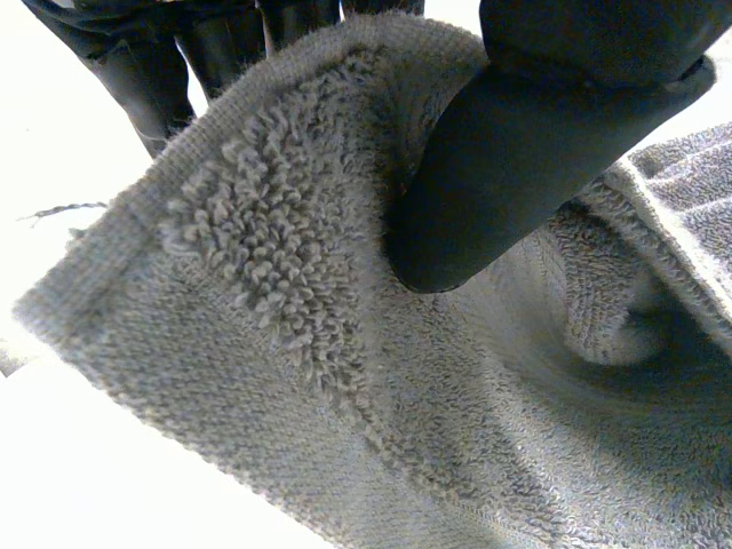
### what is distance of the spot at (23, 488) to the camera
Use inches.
13.9 inches

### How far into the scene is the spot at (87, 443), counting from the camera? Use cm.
38.6 centimeters

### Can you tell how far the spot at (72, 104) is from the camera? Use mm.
543 millimeters

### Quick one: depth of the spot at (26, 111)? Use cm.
52.9 centimeters

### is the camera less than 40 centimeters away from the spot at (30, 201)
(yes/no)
no

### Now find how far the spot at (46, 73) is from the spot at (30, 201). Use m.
0.155 meters

